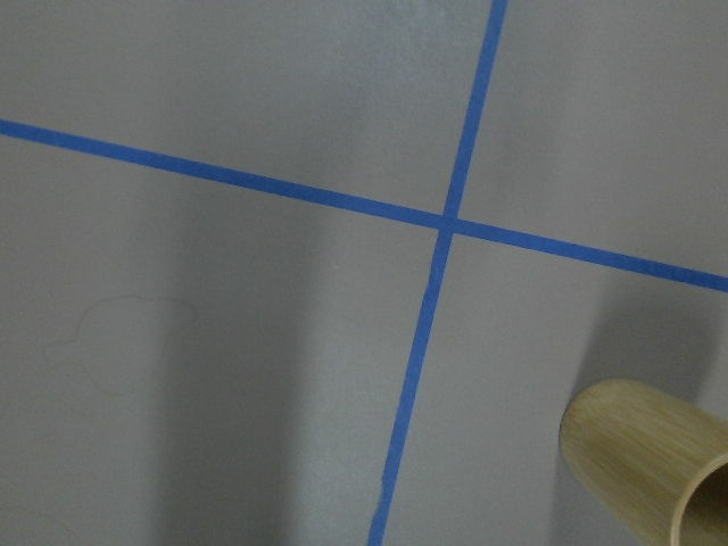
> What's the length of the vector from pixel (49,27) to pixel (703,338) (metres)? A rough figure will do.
Around 0.48m.
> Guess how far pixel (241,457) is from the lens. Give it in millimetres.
About 357mm.
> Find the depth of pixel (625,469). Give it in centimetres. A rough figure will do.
Around 28cm.
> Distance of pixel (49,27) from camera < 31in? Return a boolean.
True
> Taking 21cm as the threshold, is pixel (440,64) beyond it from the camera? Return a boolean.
True
